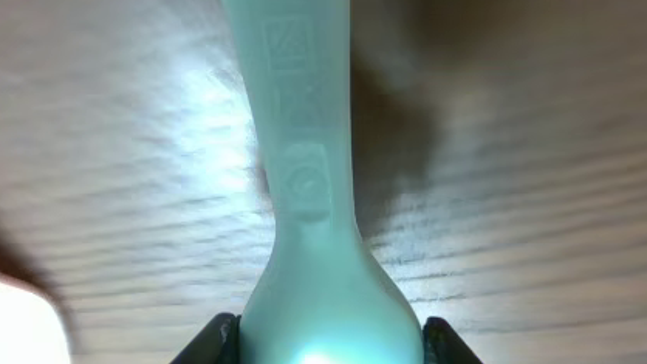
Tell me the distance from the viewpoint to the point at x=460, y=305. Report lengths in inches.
5.1in
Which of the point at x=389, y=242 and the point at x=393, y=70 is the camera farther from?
The point at x=389, y=242
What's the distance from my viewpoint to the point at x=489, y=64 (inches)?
3.5in
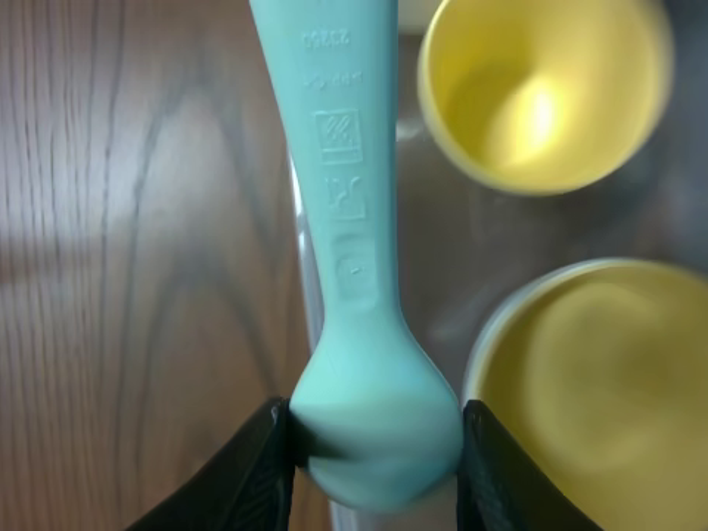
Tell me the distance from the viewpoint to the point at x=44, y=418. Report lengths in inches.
10.2in
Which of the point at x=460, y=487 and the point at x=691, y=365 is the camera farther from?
The point at x=691, y=365
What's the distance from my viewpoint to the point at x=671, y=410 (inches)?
7.5in
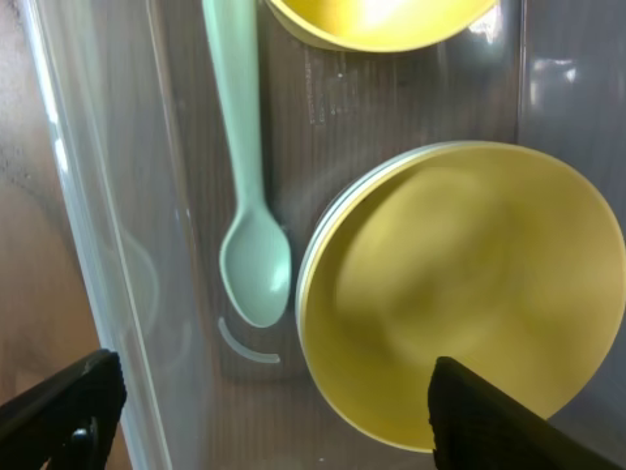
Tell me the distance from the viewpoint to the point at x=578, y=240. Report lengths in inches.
6.2in
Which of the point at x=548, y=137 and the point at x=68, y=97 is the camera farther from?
The point at x=548, y=137
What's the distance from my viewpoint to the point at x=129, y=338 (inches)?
8.0in
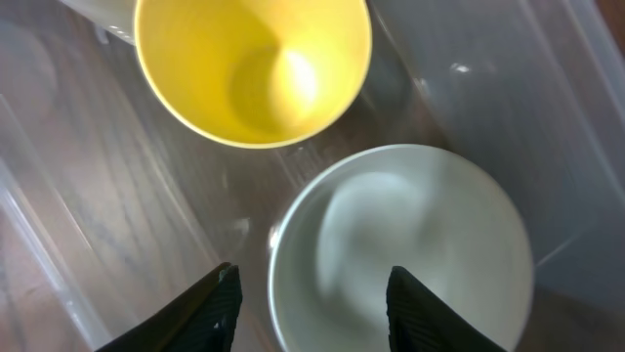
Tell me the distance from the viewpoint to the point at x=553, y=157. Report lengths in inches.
8.3in
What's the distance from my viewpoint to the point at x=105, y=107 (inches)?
7.1in
